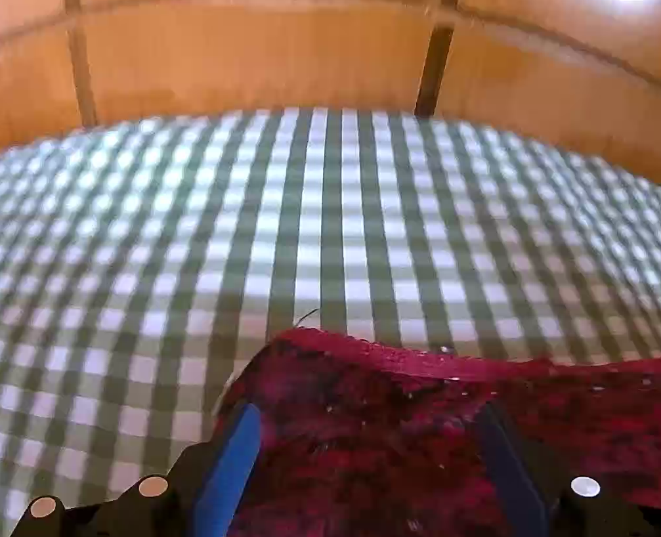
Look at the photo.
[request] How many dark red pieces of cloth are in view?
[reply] There is one dark red piece of cloth.
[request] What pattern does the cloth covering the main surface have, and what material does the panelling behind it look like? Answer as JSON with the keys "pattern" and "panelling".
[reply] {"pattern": "checked", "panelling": "wood"}
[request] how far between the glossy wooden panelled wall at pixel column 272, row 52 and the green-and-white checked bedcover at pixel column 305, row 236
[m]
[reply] about 0.226 meters
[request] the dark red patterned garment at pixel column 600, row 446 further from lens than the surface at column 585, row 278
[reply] no
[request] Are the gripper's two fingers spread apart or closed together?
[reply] The gripper's two fingers are spread apart.
